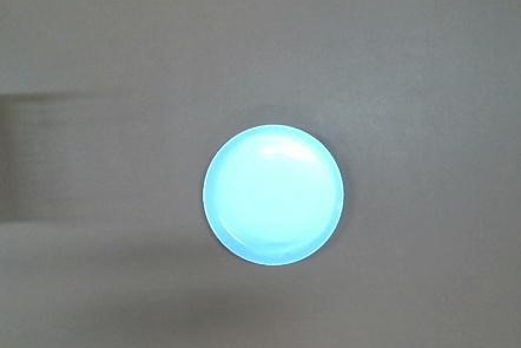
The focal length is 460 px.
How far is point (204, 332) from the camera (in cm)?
64.1
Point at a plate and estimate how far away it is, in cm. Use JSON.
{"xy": [275, 195], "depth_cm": 61.5}
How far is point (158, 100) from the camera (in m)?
0.606
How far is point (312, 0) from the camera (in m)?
0.584
